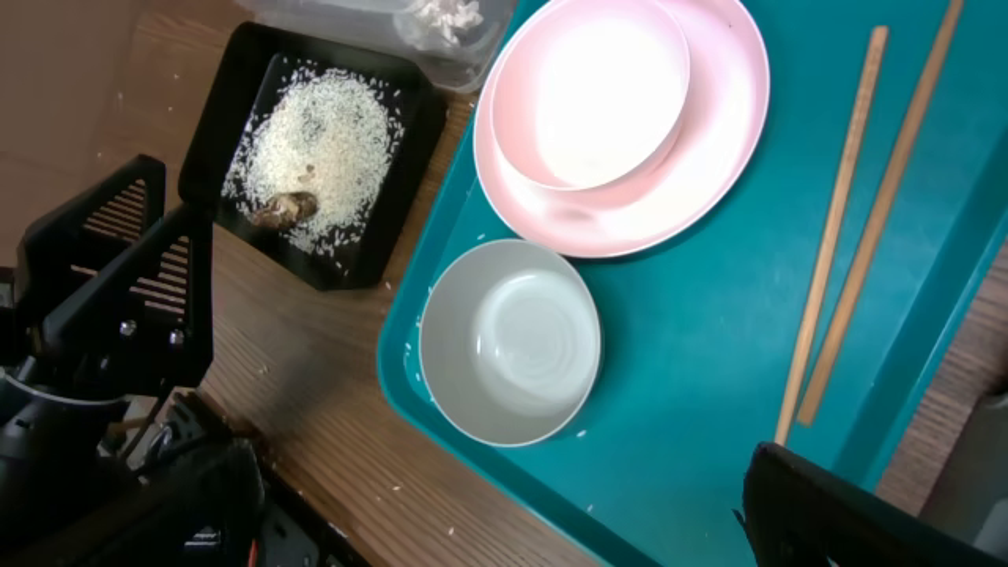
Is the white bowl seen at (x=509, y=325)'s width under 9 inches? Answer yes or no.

yes

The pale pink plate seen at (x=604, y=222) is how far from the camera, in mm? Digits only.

316

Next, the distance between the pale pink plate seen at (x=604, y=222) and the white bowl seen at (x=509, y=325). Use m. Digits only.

0.093

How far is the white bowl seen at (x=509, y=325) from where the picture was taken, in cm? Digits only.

34.7

